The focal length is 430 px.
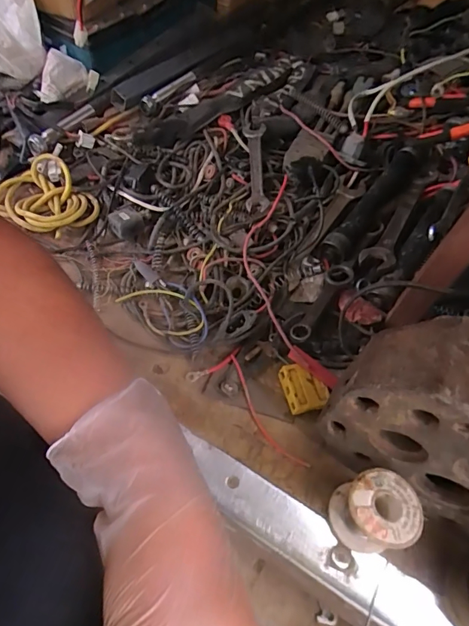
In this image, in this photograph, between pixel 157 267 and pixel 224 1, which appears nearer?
pixel 157 267

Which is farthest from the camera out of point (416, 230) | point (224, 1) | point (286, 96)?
point (224, 1)

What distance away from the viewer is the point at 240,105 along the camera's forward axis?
0.608 metres

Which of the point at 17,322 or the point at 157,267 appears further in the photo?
the point at 157,267

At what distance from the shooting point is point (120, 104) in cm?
59.4

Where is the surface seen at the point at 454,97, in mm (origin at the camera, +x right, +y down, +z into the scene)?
(288, -283, 597)

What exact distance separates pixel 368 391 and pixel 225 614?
17.9 cm

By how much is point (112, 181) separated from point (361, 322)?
0.346 m

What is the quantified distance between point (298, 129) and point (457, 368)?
39.4 cm

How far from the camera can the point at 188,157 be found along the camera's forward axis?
57.1cm

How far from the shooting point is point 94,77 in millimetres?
601

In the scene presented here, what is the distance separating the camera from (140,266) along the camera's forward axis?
19.02 inches

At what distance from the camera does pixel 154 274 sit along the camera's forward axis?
479 mm

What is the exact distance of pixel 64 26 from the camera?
1.927ft

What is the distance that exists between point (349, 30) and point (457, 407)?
79.2 centimetres

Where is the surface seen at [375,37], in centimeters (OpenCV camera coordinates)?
(23.6, -46.5, 75.4)

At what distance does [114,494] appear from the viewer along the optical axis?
0.182 meters

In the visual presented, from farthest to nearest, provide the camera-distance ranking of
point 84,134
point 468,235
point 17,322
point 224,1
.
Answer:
1. point 224,1
2. point 84,134
3. point 468,235
4. point 17,322

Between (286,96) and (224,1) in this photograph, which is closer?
(286,96)

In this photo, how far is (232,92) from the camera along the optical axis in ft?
2.016

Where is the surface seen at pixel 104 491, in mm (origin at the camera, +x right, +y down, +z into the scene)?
(-57, 78, 184)

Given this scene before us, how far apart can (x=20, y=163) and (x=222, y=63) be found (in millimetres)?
351

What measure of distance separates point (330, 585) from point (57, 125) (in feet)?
1.930
